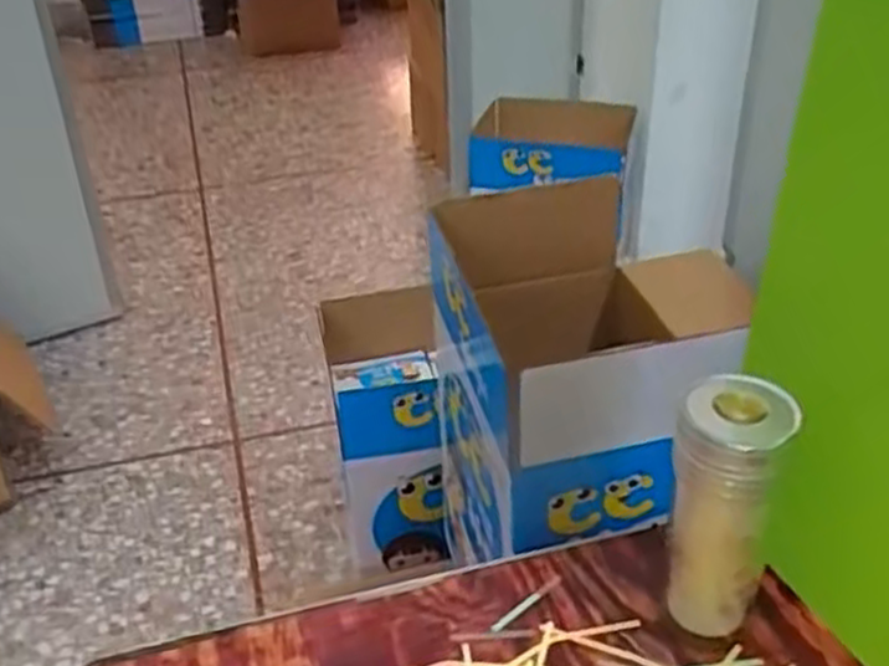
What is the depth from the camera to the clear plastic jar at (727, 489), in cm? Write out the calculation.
Edge pixels: (752, 375), (685, 628)
Actual span across the view: about 16.8 cm
Span in the image = sqrt((752 - 685)^2 + (628 - 375)^2) = 262 px
Focal length: about 940 px
Distance from the camera = focal length * actual span / span in the image = 940 * 16.8 / 262 = 60.3 cm
